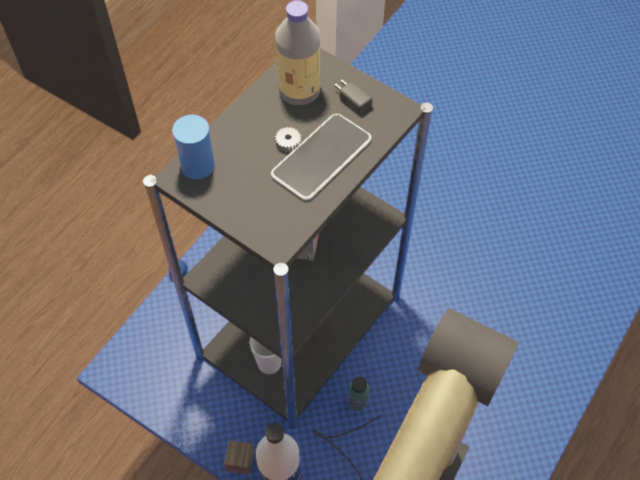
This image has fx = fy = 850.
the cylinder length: 0.1 metres
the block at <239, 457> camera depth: 1.6 metres
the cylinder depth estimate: 1.2 metres
